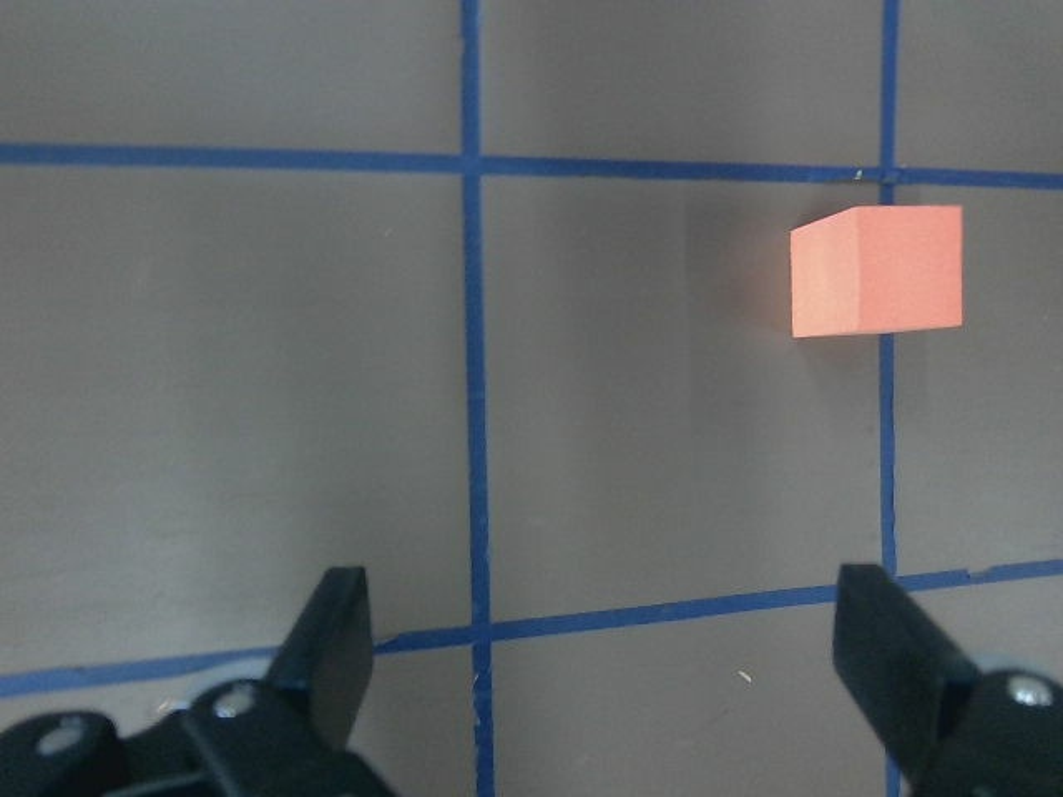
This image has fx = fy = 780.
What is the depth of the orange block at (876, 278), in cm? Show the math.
True size: about 6.2 cm
Edges: (875, 206), (878, 332)
Size in the image = sqrt((878 - 875)^2 + (332 - 206)^2) = 126 px
Distance from the camera = focal length * true size / size in the image = 780 * 6.2 / 126 = 38.4 cm
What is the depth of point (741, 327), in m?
0.434
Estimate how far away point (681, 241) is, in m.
0.425
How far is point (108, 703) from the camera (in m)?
0.370
